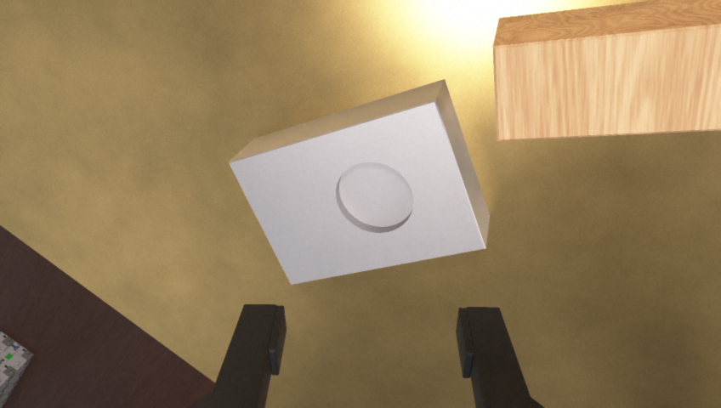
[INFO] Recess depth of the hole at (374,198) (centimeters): 0.5 cm
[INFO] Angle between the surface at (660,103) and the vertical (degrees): 90 degrees
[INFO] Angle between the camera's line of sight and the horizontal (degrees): 58 degrees
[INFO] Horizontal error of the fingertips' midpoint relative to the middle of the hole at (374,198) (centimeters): 1.9 cm
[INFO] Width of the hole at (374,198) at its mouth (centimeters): 3.2 cm
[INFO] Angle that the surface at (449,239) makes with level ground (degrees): 0 degrees
